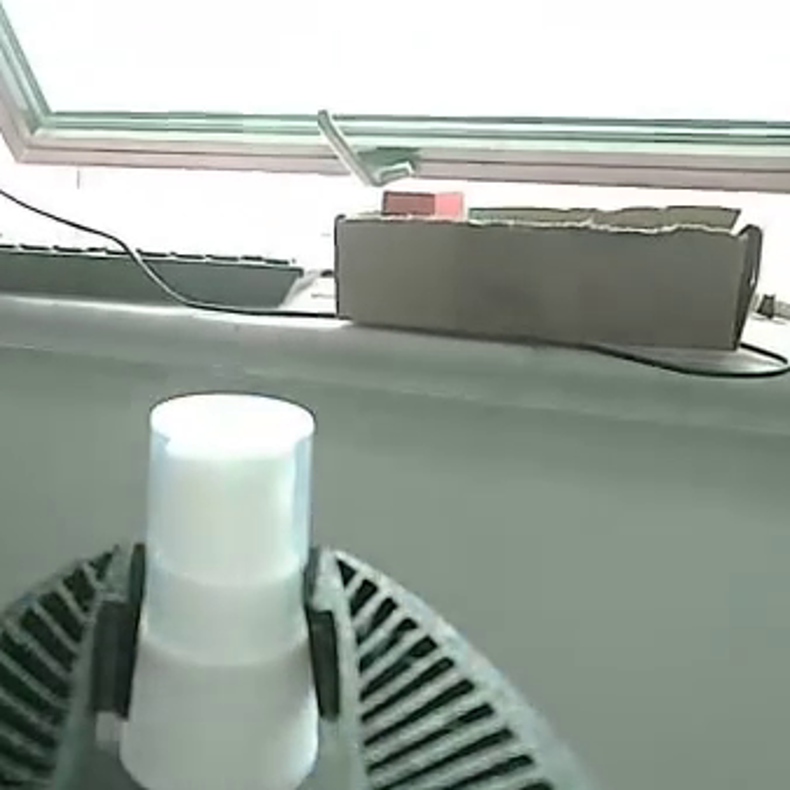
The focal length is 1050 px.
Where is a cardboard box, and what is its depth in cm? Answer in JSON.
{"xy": [641, 274], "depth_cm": 42.7}
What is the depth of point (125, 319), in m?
0.533
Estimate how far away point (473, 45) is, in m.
0.858
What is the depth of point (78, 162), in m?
1.049
